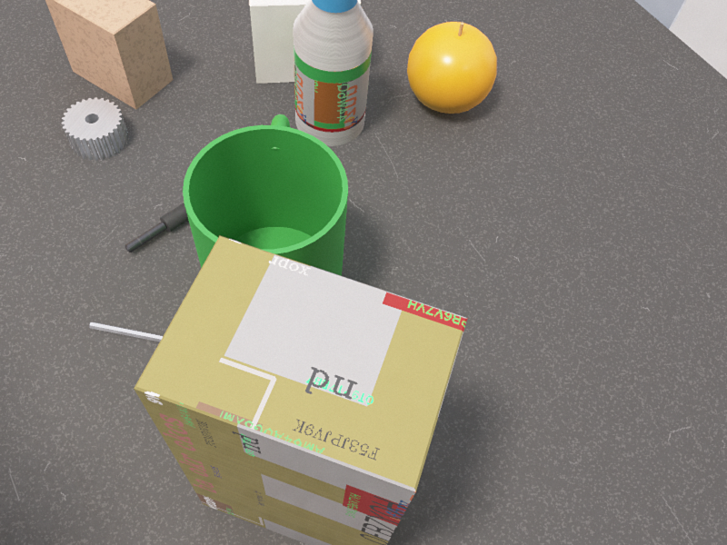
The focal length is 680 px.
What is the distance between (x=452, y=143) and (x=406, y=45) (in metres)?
0.112

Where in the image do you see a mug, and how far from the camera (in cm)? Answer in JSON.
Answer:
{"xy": [270, 194], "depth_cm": 43.5}

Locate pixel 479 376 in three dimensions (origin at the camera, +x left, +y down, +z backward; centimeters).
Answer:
(-7.2, 6.5, -42.3)

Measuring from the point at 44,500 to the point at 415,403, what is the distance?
24.9 centimetres

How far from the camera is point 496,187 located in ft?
1.646

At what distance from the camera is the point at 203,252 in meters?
0.366

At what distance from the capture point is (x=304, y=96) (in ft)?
1.569

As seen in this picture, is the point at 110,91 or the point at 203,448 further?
the point at 110,91

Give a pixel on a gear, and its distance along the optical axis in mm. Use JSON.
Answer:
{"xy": [95, 129], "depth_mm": 476}

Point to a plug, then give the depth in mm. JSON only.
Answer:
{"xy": [165, 223], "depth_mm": 455}

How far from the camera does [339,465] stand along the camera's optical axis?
0.219 m

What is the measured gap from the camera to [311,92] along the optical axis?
1.542ft

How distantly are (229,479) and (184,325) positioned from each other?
9.0 centimetres

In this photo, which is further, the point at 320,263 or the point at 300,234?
the point at 300,234

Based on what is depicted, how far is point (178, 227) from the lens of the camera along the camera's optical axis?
465 mm

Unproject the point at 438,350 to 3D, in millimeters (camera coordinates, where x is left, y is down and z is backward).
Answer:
(-26, 27, -240)

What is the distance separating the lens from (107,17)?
46.4cm

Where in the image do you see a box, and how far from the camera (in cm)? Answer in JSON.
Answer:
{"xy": [114, 45], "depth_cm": 46.6}

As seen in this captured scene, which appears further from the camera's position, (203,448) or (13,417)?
(13,417)

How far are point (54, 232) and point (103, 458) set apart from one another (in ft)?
0.536

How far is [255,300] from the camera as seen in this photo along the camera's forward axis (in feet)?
0.804
